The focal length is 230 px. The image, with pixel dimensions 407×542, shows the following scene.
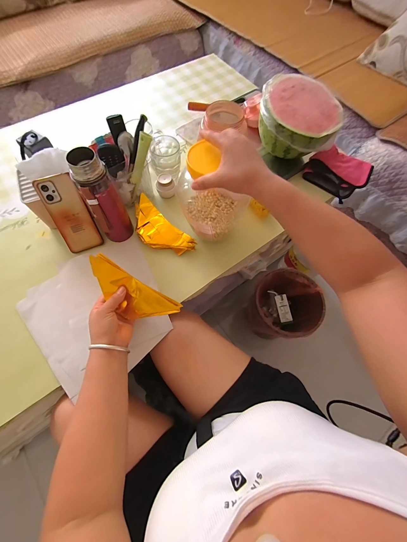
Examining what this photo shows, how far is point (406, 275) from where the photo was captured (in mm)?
279

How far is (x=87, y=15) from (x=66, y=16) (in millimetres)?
97

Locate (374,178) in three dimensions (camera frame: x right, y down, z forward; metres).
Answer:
(0.661, -0.357, 0.879)

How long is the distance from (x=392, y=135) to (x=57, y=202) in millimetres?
1128

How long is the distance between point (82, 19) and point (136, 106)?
2.634 ft

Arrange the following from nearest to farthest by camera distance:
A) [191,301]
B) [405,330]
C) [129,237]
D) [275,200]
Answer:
[405,330], [275,200], [129,237], [191,301]

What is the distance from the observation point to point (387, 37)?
0.944 meters

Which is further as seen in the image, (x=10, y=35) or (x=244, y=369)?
(x=10, y=35)

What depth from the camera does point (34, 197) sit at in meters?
0.485

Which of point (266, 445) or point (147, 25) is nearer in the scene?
point (266, 445)

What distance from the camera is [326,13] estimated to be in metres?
1.213

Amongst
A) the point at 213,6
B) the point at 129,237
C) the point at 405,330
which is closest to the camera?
the point at 405,330

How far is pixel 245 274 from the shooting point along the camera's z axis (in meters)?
0.875

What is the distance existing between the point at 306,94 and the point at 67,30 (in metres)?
1.241

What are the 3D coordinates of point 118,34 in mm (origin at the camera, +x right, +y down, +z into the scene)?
(-385, -1069, 1029)

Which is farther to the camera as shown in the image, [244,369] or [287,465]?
[244,369]

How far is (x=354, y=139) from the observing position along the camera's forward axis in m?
0.938

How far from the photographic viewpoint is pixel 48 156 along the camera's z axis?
0.479m

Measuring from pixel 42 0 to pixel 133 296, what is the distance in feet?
5.402

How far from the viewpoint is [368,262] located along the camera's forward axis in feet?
0.971

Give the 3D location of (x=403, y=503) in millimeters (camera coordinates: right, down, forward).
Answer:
(147, 171, 167)

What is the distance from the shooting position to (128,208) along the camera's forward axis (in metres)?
0.584

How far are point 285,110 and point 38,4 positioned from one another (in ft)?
4.774
